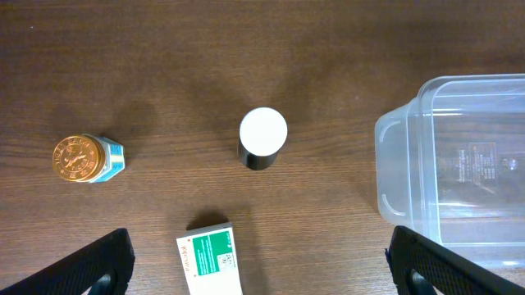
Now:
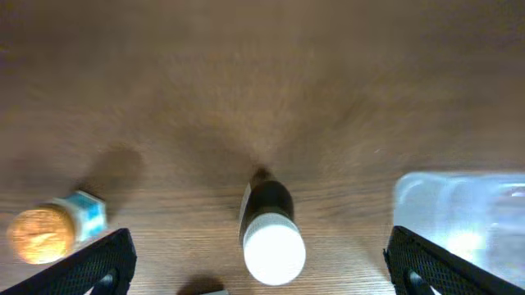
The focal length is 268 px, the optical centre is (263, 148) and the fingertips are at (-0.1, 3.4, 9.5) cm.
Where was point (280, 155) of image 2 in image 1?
[273, 103]
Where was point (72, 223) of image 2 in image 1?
[100, 150]
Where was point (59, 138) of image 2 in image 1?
[87, 95]
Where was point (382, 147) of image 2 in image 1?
[361, 93]
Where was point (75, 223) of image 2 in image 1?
[103, 152]
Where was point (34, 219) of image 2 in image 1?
[69, 143]
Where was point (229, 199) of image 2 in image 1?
[230, 142]
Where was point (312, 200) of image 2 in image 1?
[303, 141]
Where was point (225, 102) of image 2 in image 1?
[224, 60]
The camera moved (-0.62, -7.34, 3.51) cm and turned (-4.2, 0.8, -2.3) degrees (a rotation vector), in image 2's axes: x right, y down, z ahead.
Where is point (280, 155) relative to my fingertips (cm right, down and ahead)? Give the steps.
In image 1: (273, 103)
Lens distortion: small
Corrected for the turn = (273, 103) rotated by (4.2, -0.8, 2.3) degrees = (272, 83)
Parallax in y = 83 - 155 = -72 px
Pixels from centre = 83 - 148 = -65 px
Depth = (focal length * move down - pixels from centre * move ahead) / parallax = (268 * (-7.34) - (-65) * 3.51) / (-72) = (-1967.12 - (-228.15)) / (-72) = -1738.97 / (-72) = 24.2 cm
Right of the camera = (x - centre x) * depth / focal length = (280 - 263) * 24.2 / 268 = 1.5 cm
Down from the camera = (y - centre y) * depth / focal length = (155 - 148) * 24.2 / 268 = 0.6 cm
From the fingertips = (right, down, depth) - fingertips = (1.5, 0.6, 24.2) - (-0.1, 3.4, 9.5) = (1.6, -2.8, 14.7) cm
Is that point where the fingertips would close? no
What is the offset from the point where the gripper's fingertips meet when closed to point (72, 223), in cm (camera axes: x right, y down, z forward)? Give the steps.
In image 1: (100, 150)
Lens distortion: small
Corrected for the turn = (100, 150) rotated by (4.2, -0.8, 2.3) degrees = (95, 124)
Parallax in y = 124 - 223 = -99 px
Pixels from centre = 124 - 148 = -24 px
Depth = (focal length * move down - pixels from centre * move ahead) / parallax = (268 * (-7.34) - (-24) * 3.51) / (-99) = (-1967.12 - (-84.24)) / (-99) = -1882.88 / (-99) = 19.0 cm
Right of the camera ≈ -13.7 cm
Down from the camera ≈ 5.4 cm
From the fingertips = (right, down, depth) - fingertips = (-13.7, 5.4, 19.0) - (-0.1, 3.4, 9.5) = (-13.6, 2.0, 9.5) cm
Is that point where the fingertips would close? no
